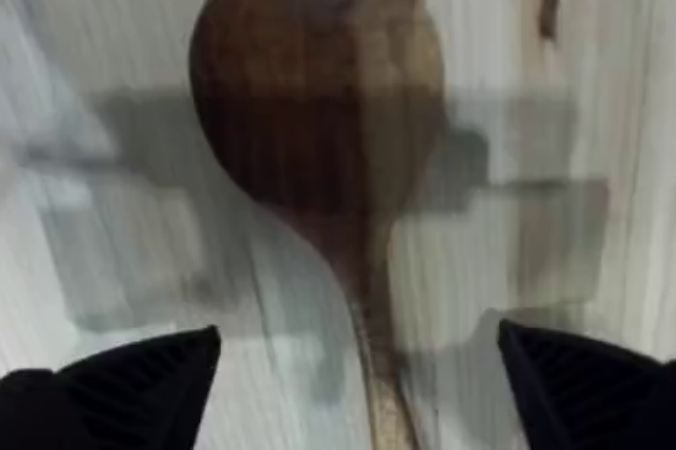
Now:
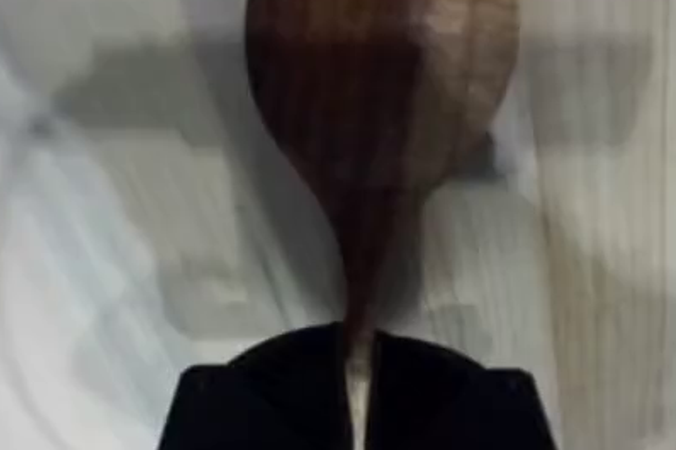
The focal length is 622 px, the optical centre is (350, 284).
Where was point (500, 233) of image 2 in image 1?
[478, 290]
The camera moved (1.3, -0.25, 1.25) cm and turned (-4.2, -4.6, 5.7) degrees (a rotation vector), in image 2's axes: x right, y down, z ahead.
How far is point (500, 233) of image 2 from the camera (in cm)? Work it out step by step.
In image 1: (478, 290)
Lens distortion: small
Corrected for the turn = (478, 290) rotated by (4.2, 4.6, -5.7) degrees = (529, 228)
Shift in x = 529 - 500 = 29 px
Pixels from centre = 529 - 350 = 179 px
Depth = (focal length * move right - pixels from centre * move ahead) / shift = (622 * 1.3 - 179 * 1.25) / 29 = (808.6 - 223.75) / 29 = 584.85 / 29 = 20.2 cm
